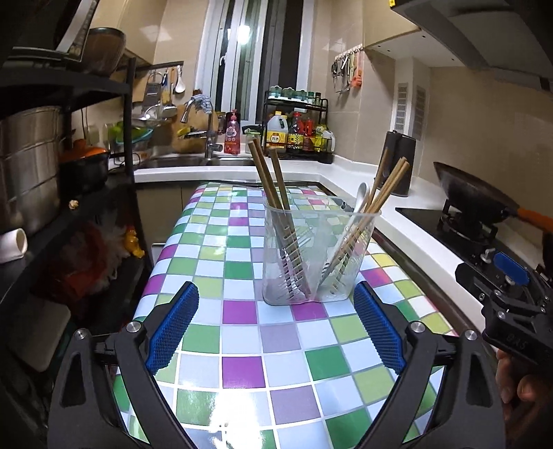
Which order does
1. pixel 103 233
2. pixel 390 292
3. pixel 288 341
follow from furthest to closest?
pixel 103 233 > pixel 390 292 > pixel 288 341

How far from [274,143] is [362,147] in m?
0.507

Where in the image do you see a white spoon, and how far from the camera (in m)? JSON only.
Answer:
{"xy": [361, 197], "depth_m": 0.286}

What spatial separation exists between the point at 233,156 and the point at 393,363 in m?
1.297

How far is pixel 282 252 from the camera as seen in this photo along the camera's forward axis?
26.6cm

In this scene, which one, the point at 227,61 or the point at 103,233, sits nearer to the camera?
the point at 103,233

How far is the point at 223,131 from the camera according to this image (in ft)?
4.079

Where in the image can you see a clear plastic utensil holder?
[316, 256]

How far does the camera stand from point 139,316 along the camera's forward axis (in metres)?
0.235

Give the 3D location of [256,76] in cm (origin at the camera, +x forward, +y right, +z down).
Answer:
(121.1, -14.4, -102.8)

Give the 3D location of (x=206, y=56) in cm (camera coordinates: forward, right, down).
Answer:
(108.5, -49.3, -117.8)

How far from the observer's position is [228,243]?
1.430 ft

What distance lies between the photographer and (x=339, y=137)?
1.119 m

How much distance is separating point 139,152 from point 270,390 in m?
1.316

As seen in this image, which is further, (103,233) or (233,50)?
(233,50)

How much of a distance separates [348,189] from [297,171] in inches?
11.00

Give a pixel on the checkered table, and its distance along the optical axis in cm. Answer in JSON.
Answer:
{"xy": [242, 345], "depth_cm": 23.2}

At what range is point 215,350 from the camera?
0.218 metres

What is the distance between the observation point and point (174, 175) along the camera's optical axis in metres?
0.778

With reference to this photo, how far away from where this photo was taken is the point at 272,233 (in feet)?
0.831
